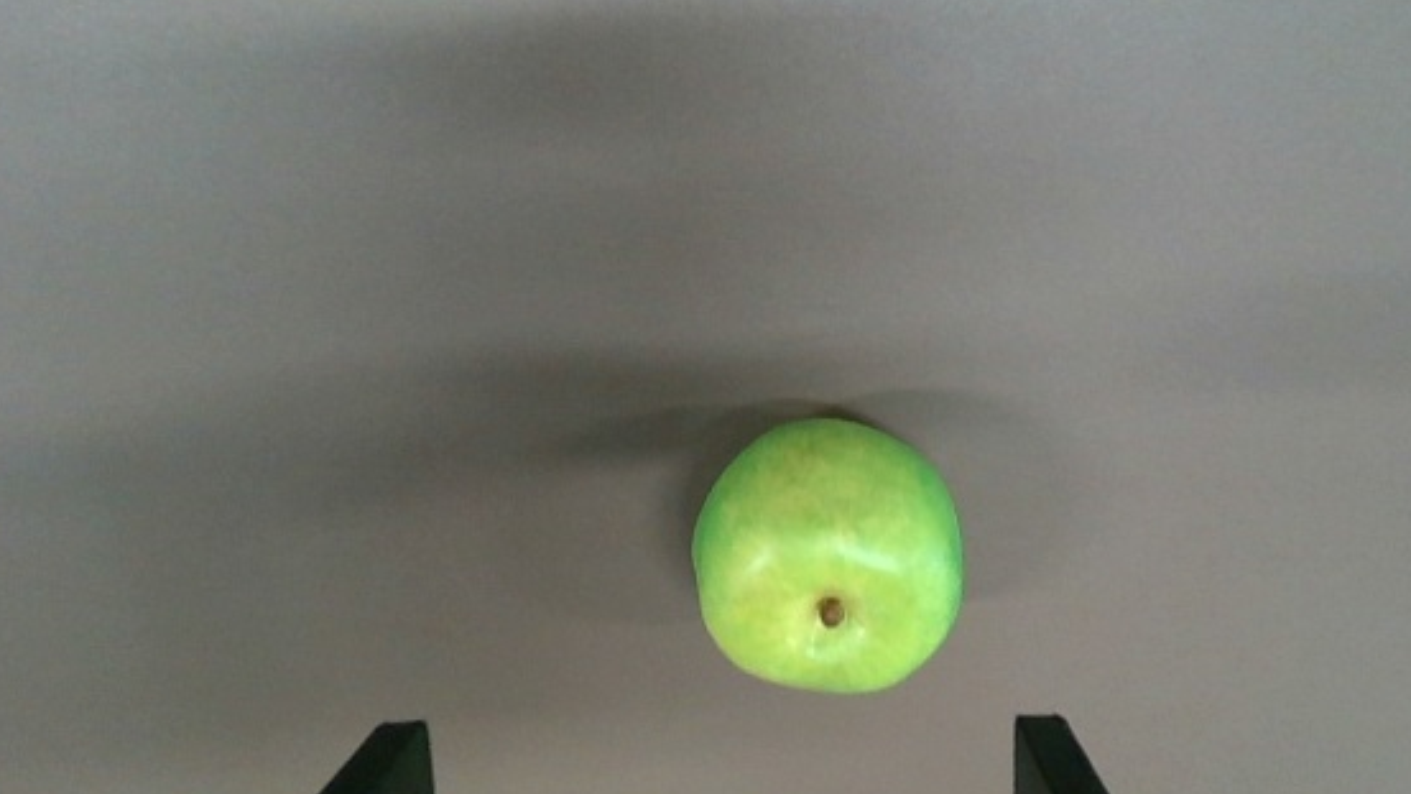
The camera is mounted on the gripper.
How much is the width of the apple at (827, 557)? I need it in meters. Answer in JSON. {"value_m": 0.08}
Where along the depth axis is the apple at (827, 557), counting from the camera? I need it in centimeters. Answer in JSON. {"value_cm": 27}
